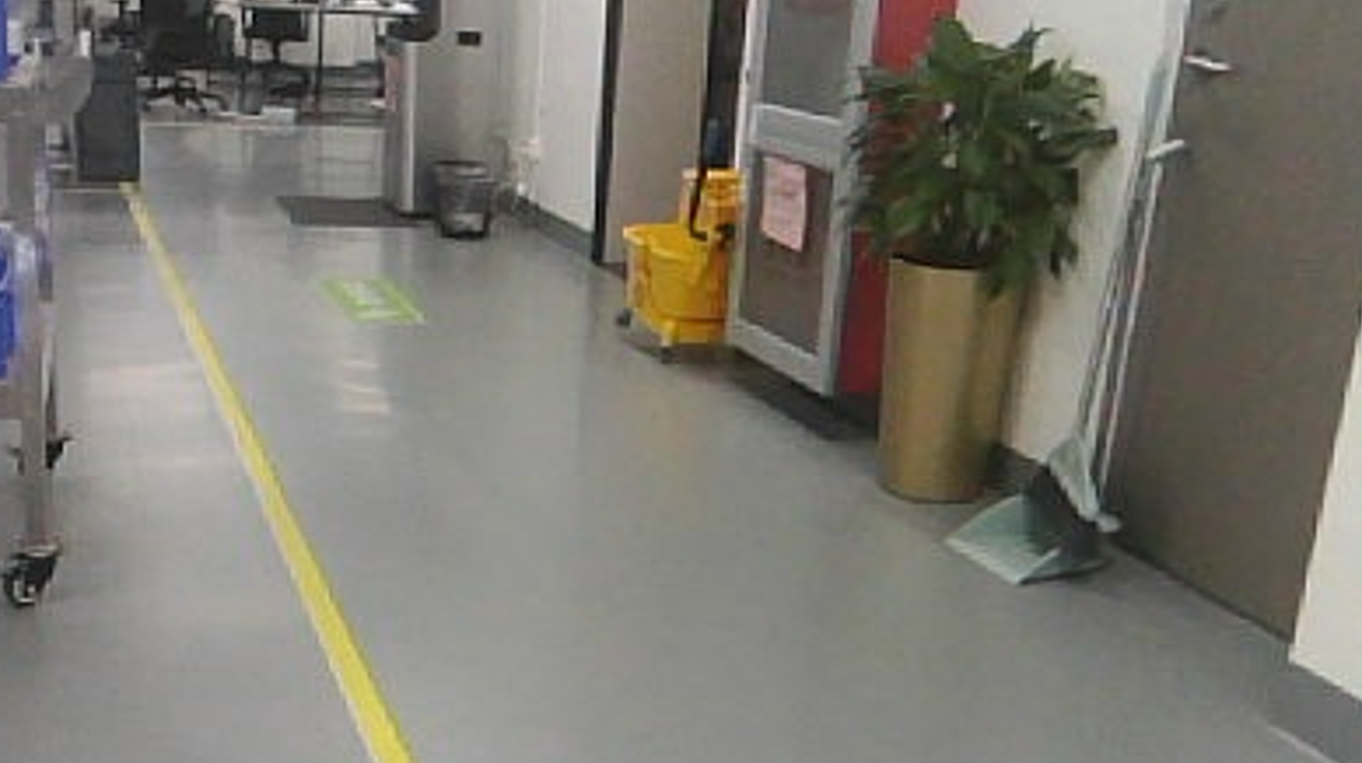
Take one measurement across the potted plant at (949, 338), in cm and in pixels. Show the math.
True span: about 95.6 cm
Endpoints: (923, 498), (998, 46)
Apparent span = sqrt((998 - 923)^2 + (498 - 46)^2) = 458 px
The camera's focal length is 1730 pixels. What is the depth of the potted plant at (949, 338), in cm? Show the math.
Distance from the camera = focal length * true span / apparent span = 1730 * 95.6 / 458 = 361.1 cm
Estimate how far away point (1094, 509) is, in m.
3.348
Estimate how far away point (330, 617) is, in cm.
295.8
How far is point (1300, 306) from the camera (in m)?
3.065
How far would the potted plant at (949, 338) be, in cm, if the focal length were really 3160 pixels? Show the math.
Distance from the camera = focal length * true span / apparent span = 3160 * 95.6 / 458 = 659.6 cm
